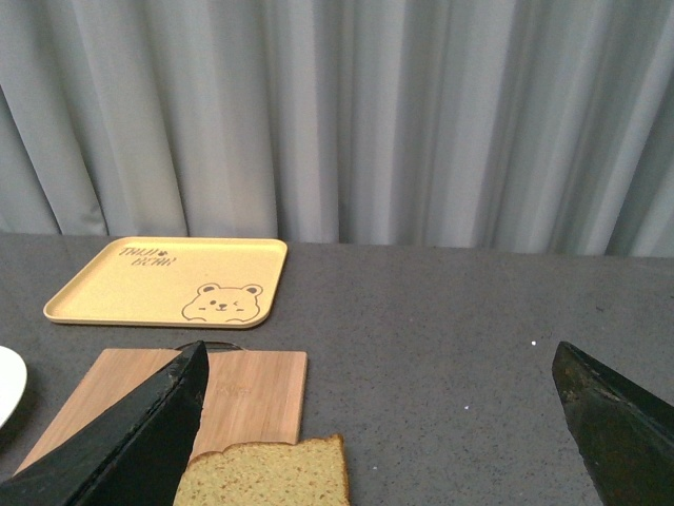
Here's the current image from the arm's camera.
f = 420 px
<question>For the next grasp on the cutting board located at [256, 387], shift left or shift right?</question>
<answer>Confirmed: left.</answer>
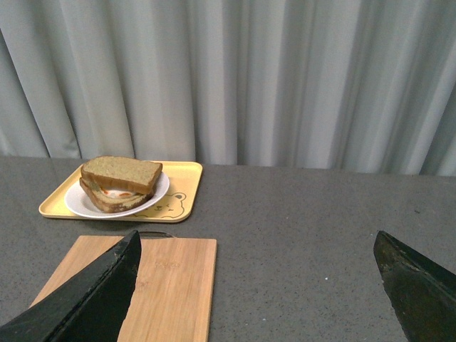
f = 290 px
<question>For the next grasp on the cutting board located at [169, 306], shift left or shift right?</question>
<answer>Confirmed: left.</answer>
